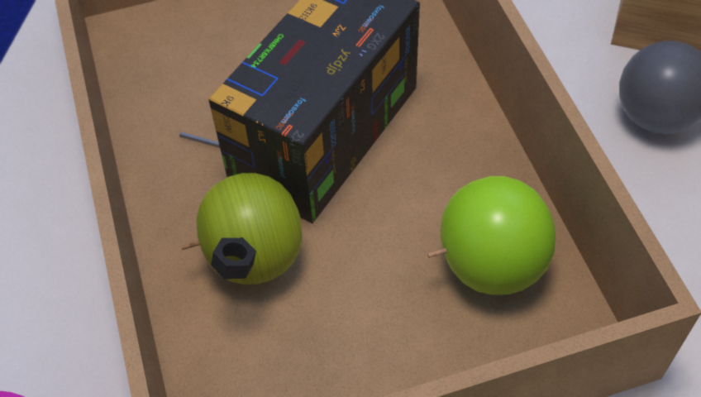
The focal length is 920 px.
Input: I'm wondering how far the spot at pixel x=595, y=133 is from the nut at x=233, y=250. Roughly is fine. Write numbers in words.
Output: Twenty-five centimetres
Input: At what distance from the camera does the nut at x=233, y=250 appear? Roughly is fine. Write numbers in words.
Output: Forty-seven centimetres
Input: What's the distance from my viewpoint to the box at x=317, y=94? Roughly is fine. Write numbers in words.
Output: Fifty centimetres
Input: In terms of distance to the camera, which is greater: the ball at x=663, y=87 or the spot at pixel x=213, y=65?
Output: The spot at pixel x=213, y=65
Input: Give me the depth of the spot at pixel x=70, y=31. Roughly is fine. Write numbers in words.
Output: Fifty-four centimetres
